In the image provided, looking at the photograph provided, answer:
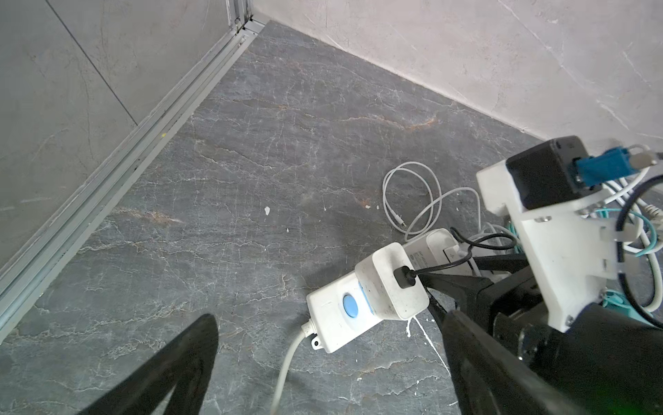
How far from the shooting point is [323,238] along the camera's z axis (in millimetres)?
281

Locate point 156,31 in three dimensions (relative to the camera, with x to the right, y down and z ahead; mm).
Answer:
(-243, -213, 320)

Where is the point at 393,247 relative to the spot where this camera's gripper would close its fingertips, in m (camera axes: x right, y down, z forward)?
(0.054, -0.010, 0.108)

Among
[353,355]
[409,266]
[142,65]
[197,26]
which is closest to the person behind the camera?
[409,266]

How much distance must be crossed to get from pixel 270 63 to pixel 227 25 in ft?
0.53

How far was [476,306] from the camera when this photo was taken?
14.3 cm

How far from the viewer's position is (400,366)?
24.2 centimetres

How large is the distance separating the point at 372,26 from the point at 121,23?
366mm

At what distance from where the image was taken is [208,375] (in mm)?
91

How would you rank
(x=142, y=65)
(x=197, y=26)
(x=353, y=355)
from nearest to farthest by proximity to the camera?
1. (x=353, y=355)
2. (x=142, y=65)
3. (x=197, y=26)

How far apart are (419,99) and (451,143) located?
97 millimetres

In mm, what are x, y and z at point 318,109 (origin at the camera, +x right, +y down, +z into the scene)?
(-22, -127, 364)

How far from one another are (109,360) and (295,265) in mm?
174

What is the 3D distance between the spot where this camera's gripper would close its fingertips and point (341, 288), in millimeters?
145

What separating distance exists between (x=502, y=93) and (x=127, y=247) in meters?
0.61

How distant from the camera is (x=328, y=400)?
21.8cm

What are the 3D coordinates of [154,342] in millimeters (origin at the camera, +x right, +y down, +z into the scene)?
(-161, 124, 211)

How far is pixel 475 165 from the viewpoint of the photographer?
382 millimetres

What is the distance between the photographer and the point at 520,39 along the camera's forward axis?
36.6 cm

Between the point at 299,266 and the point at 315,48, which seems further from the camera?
the point at 315,48

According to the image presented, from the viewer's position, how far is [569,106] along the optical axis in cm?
41.6

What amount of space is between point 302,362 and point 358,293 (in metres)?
0.08

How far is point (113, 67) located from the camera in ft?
0.93

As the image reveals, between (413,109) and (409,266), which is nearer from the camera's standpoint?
(409,266)

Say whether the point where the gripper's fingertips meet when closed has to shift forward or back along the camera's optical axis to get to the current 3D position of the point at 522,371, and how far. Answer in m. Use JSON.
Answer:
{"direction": "back", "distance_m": 0.036}

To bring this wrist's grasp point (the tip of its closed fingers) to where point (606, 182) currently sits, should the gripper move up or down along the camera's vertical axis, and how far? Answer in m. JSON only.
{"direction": "up", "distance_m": 0.057}

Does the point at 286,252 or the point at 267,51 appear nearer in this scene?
the point at 286,252
